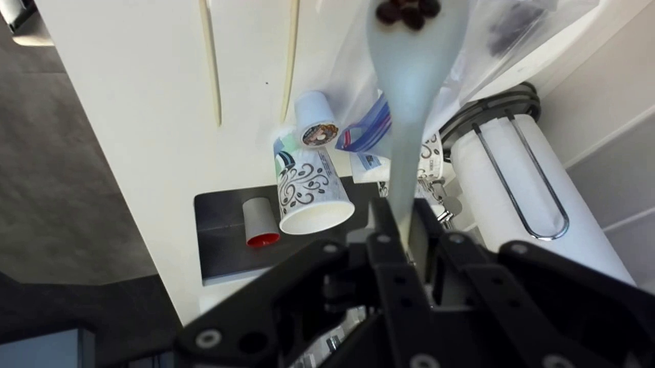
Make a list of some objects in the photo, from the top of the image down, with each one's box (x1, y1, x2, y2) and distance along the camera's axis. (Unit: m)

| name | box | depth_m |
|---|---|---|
| coffee bean | [401, 7, 425, 31] | 0.153 |
| paper towel holder | [440, 82, 541, 163] | 0.497 |
| white paper towel roll | [451, 115, 635, 285] | 0.414 |
| patterned paper cup | [274, 134, 355, 235] | 0.398 |
| patterned paper cup | [417, 134, 443, 179] | 0.476 |
| small red-lined cup | [242, 197, 280, 248] | 0.941 |

